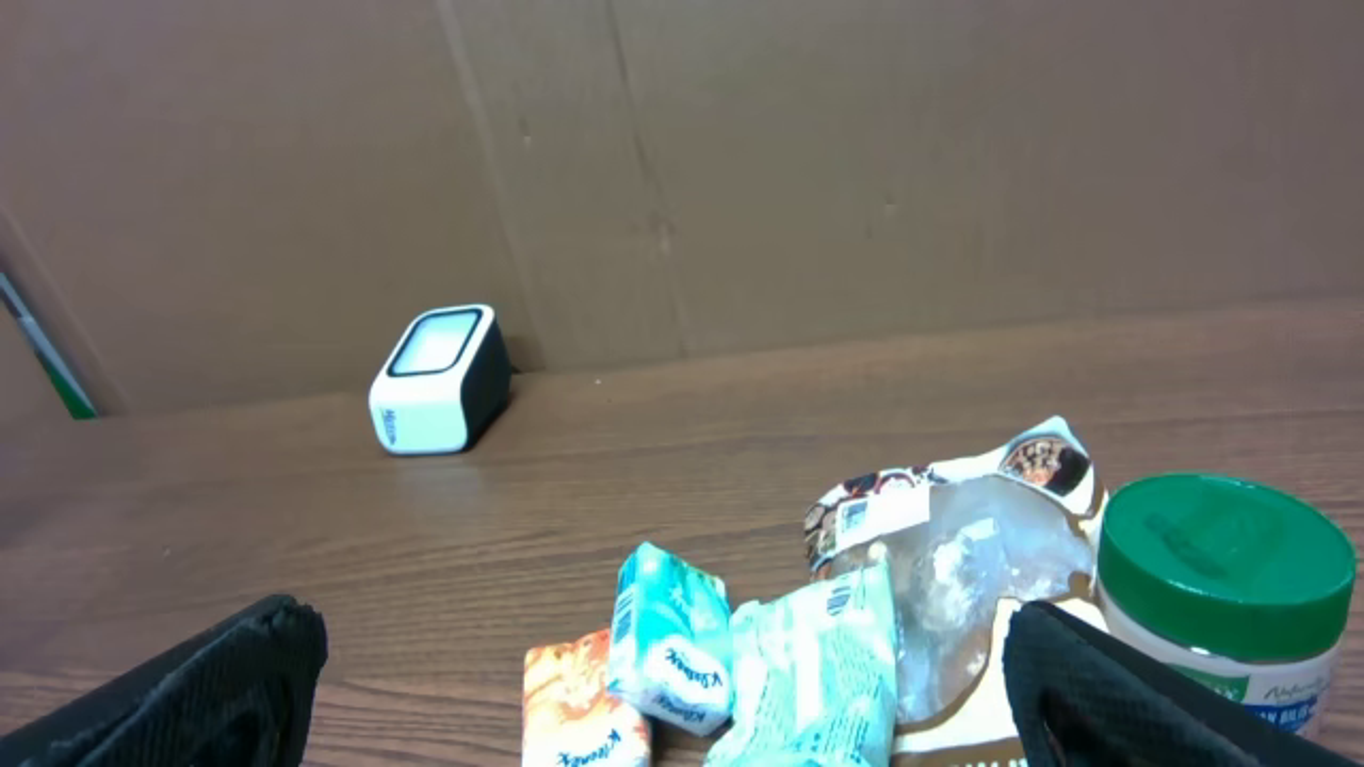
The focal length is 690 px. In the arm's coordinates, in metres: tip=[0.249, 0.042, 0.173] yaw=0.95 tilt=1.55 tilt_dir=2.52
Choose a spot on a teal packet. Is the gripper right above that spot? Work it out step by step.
Teal packet: at (672, 638)
Spot straight below the gripper: below the picture
Gap right in the picture ≈ -0.031 m
Gap up in the picture ≈ 0.144 m
Picture right, in the arm's axes = (cos(yaw), sin(yaw)) = (cos(0.95), sin(0.95)) = (0.582, 0.813)
Picture up, in the arm's axes = (-sin(yaw), cos(yaw)) = (-0.813, 0.582)
Move = gap right × picture right + gap up × picture up = -0.031 × (0.582, 0.813) + 0.144 × (-0.813, 0.582) = (-0.135, 0.059) m
Target = tip + move = (0.249, 0.042) + (-0.135, 0.059) = (0.114, 0.101) m
Distance to move = √((-0.135)² + 0.059²) = 0.147 m
Lined up (within 0.02 m)? 0.147 ≥ 0.02, so no
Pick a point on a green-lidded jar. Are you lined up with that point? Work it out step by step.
Green-lidded jar: at (1226, 593)
Spot straight below the gripper: below the picture
Gap right in the picture ≈ 0.147 m
Gap up in the picture ≈ 0.087 m
Picture right, in the arm's axes = (cos(yaw), sin(yaw)) = (cos(0.95), sin(0.95)) = (0.582, 0.813)
Picture up, in the arm's axes = (-sin(yaw), cos(yaw)) = (-0.813, 0.582)
Move = gap right × picture right + gap up × picture up = 0.147 × (0.582, 0.813) + 0.087 × (-0.813, 0.582) = (0.015, 0.170) m
Target = tip + move = (0.249, 0.042) + (0.015, 0.170) = (0.264, 0.212) m
Distance to move = √(0.015² + 0.170²) = 0.171 m
Lined up (within 0.02 m)? 0.171 ≥ 0.02, so no
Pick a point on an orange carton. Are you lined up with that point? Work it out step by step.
Orange carton: at (580, 704)
Spot straight below the gripper: below the picture
Gap right in the picture ≈ -0.073 m
Gap up in the picture ≈ 0.127 m
Picture right, in the arm's axes = (cos(yaw), sin(yaw)) = (cos(0.95), sin(0.95)) = (0.582, 0.813)
Picture up, in the arm's axes = (-sin(yaw), cos(yaw)) = (-0.813, 0.582)
Move = gap right × picture right + gap up × picture up = -0.073 × (0.582, 0.813) + 0.127 × (-0.813, 0.582) = (-0.146, 0.015) m
Target = tip + move = (0.249, 0.042) + (-0.146, 0.015) = (0.103, 0.057) m
Distance to move = √((-0.146)² + 0.015²) = 0.147 m
Lined up (within 0.02 m)? 0.147 ≥ 0.02, so no
